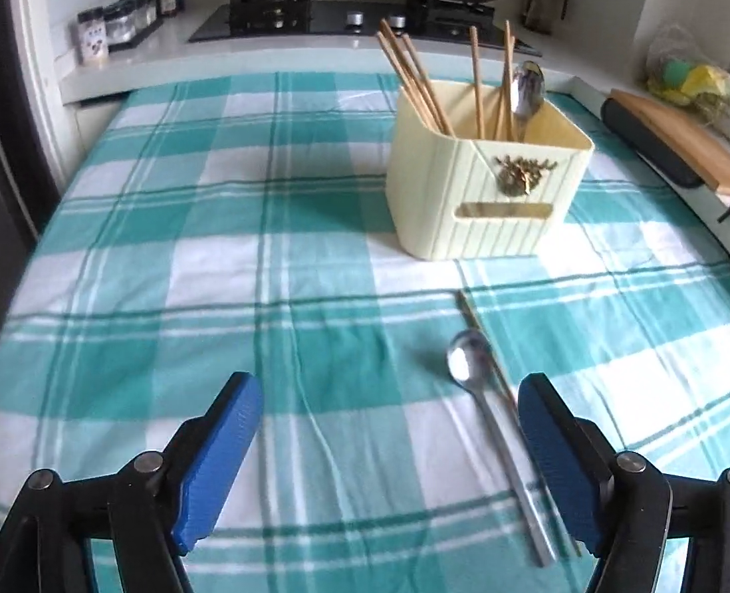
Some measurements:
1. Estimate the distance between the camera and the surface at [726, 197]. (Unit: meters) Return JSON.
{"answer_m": 0.413}
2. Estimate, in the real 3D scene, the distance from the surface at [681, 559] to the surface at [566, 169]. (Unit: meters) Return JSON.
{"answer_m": 0.332}
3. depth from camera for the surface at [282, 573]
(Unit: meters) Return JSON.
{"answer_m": 0.194}
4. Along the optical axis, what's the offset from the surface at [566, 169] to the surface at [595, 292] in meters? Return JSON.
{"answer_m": 0.055}
